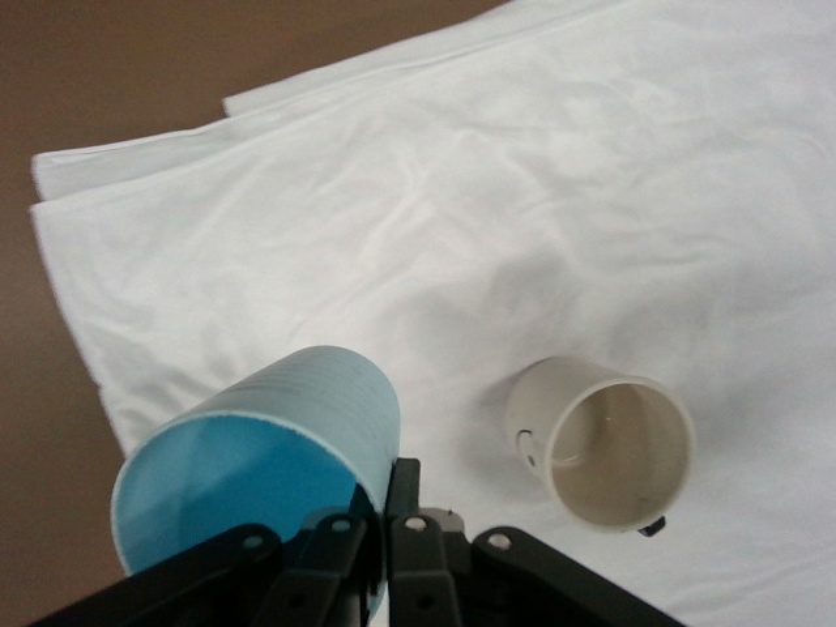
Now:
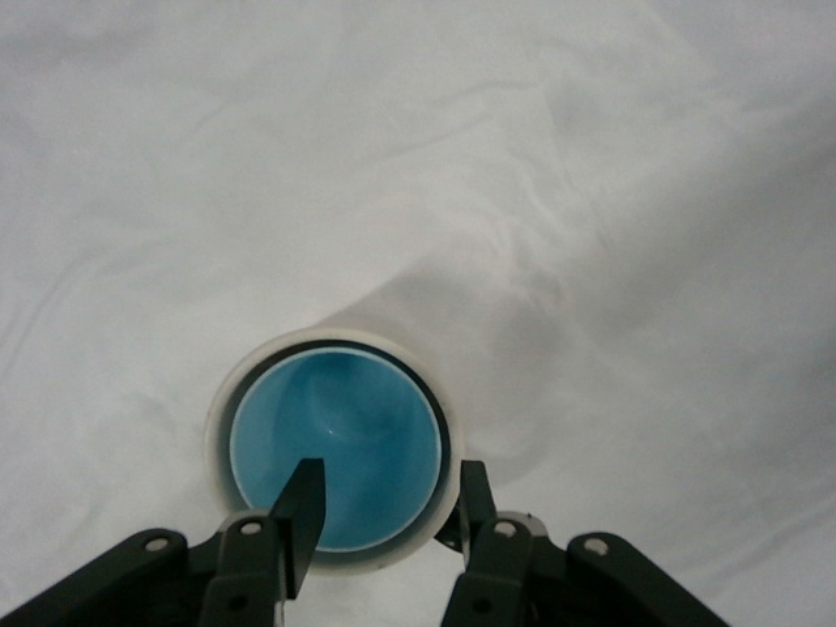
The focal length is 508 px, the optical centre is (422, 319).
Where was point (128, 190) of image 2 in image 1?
[465, 226]
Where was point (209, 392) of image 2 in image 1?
[464, 382]
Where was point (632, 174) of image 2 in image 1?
[772, 320]
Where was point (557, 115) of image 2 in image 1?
[742, 271]
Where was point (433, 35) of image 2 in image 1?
[690, 197]
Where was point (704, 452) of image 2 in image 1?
[757, 506]
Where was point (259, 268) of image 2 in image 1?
[532, 308]
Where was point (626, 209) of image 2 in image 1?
[761, 341]
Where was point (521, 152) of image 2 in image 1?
[715, 286]
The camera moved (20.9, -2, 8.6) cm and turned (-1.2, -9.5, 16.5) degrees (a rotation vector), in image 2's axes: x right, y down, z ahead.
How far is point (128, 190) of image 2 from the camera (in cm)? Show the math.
Same point in image 1: (465, 226)
Lens distortion: small
Without the rotation = (465, 226) rotated by (1.2, 9.5, -16.5) degrees = (520, 192)
Disparity in x = 520 - 128 = 392 px
Pixels from centre = 520 - 422 = 98 px
Depth = (focal length * move right - pixels from centre * move ahead) / disparity = (508 * 20.9 - 98 * 8.6) / 392 = (10617.2 - 842.8) / 392 = 9774.4 / 392 = 24.9 cm
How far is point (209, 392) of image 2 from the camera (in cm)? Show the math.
Same point in image 1: (464, 382)
Lens distortion: small
Without the rotation = (464, 382) rotated by (1.2, 9.5, -16.5) degrees = (565, 346)
Disparity in x = 565 - 209 = 356 px
Pixels from centre = 565 - 422 = 143 px
Depth = (focal length * move right - pixels from centre * move ahead) / disparity = (508 * 20.9 - 143 * 8.6) / 356 = (10617.2 - 1229.8) / 356 = 9387.4 / 356 = 26.4 cm
